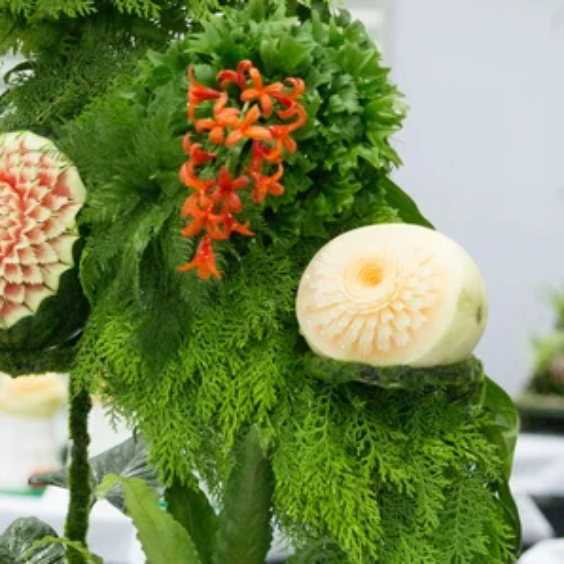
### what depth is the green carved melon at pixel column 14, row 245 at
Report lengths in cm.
222.3

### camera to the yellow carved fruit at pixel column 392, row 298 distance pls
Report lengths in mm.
2064

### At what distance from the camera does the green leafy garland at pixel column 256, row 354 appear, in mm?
2160

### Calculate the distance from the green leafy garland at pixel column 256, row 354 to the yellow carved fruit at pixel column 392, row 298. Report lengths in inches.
6.3

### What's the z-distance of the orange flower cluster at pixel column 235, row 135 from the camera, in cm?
205.5

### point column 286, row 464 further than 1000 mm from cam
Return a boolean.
true

